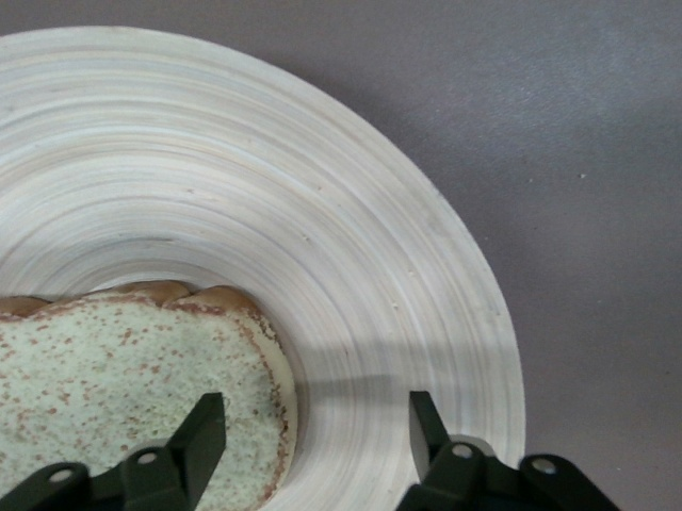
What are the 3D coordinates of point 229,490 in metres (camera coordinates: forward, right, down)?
(0.175, -0.049, 0.100)

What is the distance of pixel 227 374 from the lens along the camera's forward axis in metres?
0.16

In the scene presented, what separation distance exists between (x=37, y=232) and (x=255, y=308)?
9.1 centimetres

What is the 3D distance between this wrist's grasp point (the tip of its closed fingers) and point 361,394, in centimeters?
2.0

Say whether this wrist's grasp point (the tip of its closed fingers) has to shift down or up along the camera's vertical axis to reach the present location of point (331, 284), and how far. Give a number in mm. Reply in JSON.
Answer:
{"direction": "up", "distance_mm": 49}

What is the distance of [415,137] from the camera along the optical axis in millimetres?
176

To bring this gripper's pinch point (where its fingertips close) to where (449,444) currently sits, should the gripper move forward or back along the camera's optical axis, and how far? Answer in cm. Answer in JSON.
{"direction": "back", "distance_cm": 5.0}

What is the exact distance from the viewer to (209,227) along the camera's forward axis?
0.16m

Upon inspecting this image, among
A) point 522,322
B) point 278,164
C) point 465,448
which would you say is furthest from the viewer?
point 522,322

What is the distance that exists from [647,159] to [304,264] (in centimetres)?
15.0

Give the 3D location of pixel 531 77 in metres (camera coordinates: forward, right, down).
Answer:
(0.168, 0.077, -0.074)

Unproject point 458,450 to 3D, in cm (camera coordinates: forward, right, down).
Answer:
(11.0, 3.1, 5.2)

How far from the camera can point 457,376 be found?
0.16 meters

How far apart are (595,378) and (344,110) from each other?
0.551 feet

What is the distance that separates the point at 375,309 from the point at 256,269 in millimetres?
49

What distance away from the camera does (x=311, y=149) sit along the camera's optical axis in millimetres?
139

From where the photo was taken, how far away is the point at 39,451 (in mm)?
171

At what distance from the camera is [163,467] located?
10.6cm

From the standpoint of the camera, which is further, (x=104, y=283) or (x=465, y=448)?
(x=104, y=283)

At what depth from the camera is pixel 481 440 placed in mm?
155

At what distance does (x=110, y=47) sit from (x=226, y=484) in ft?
0.56

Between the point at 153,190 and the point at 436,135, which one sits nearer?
the point at 153,190

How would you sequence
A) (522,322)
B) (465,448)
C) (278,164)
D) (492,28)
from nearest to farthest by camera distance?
(465,448)
(278,164)
(492,28)
(522,322)

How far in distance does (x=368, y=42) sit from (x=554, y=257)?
4.82 inches

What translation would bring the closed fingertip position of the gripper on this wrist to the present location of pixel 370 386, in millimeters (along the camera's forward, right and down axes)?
(6, 22, -6)

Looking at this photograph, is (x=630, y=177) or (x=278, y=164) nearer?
(x=278, y=164)

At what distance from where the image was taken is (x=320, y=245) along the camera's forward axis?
0.15 meters
